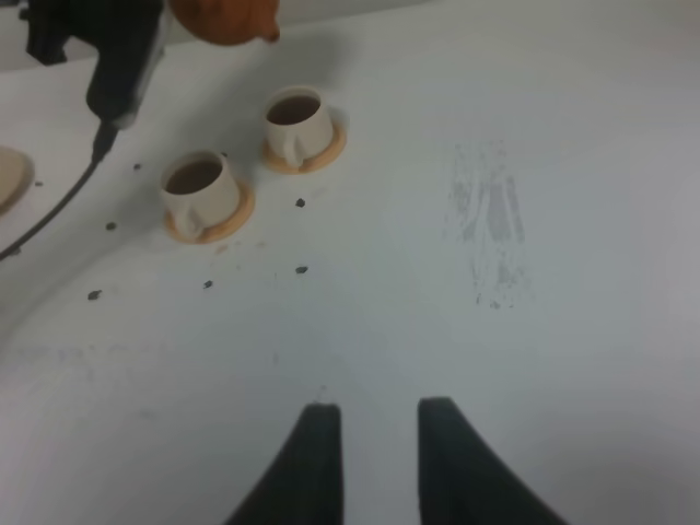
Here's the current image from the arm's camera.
1. Based on this photo, what's the distance between pixel <521, 424> and pixel <67, 435>? (in inches) No need to be exact. Return JSON.
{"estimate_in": 11}
2. Based on this photo, what's the distance between pixel <296, 415> and pixel <692, 270>? (in inches) No need to be exact. Return JSON.
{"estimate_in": 11}
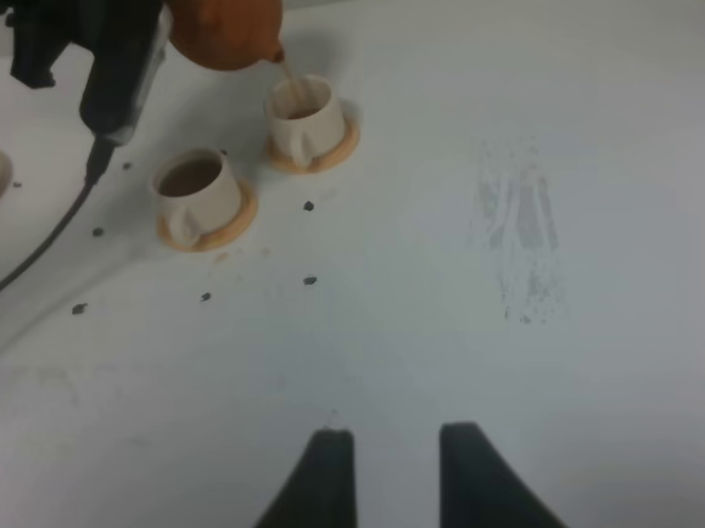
3. Based on this photo, what's the distance between pixel <531, 102> and pixel <509, 460>? (in inches) No need to be exact. Return JSON.
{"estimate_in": 12}
4. Based on this photo, what's the distance between pixel <149, 361> and pixel <71, 234>? (in inches) No need to be exact. Return JSON.
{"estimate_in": 6}
